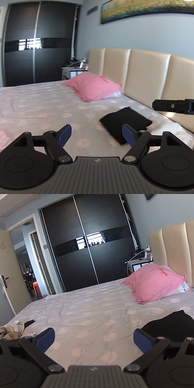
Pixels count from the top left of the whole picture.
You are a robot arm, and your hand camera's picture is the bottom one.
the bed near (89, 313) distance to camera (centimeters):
102
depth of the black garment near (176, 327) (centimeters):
45
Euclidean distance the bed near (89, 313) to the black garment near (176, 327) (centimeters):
69
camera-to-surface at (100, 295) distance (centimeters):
136
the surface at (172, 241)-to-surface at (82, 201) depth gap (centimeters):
125
